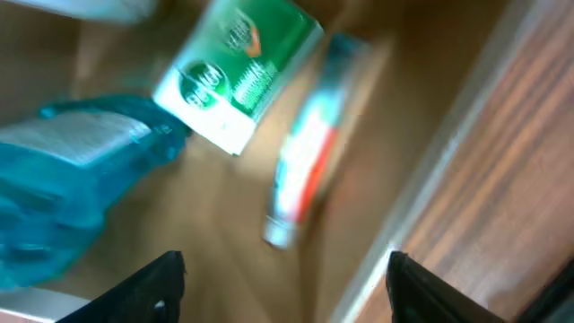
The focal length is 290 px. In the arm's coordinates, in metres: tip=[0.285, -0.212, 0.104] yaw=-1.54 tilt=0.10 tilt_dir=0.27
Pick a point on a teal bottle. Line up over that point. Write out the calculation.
Teal bottle: pixel (73, 170)
Where the gripper would land: (290, 154)
Offset right in the picture ≈ -0.071 m
Offset up in the picture ≈ 0.028 m (measured in the arm's xy plane; from this camera angle, the point appears below the landing spot)
Picture right, in the arm's axes = (cos(yaw), sin(yaw)) = (cos(-1.54), sin(-1.54)) = (0.031, -1.000)
Picture up, in the arm's axes = (-sin(yaw), cos(yaw)) = (1.000, 0.031)
Move = offset right × picture right + offset up × picture up = -0.071 × (0.031, -1.000) + 0.028 × (1.000, 0.031) = (0.026, 0.072) m
New position = tip + move = (0.285, -0.212) + (0.026, 0.072) = (0.311, -0.140) m
Distance to move = √(0.026² + 0.072²) = 0.077 m
Lined up already (within 0.02 m)? 0.077 ≥ 0.02, so no
